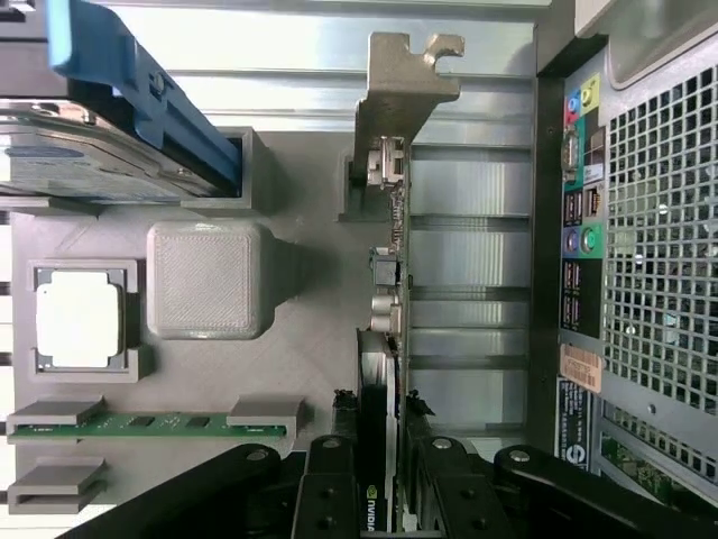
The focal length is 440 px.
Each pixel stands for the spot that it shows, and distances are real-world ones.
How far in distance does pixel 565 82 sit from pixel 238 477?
0.241 m

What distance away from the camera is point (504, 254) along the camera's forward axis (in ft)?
0.823

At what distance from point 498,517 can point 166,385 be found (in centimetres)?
21.3

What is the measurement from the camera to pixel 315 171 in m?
0.242

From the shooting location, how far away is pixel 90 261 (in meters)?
0.232

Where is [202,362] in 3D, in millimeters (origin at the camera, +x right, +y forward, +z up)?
(-86, 243, -48)

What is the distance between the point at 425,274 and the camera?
0.251 meters

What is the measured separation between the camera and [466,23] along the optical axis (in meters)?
0.247

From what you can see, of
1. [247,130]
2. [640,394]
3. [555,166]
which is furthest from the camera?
[555,166]

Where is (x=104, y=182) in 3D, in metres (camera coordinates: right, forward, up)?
(-0.100, 0.173, 0.037)

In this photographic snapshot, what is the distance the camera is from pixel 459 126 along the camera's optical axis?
0.818 feet

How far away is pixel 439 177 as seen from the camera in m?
0.250

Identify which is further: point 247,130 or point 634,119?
point 247,130

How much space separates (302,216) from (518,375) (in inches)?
5.99

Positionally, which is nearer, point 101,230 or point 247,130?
point 247,130

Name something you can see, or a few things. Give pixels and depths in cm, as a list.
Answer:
- parts tray (314, 359): 24.6 cm

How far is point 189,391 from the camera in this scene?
0.244 m

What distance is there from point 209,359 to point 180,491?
0.543 feet
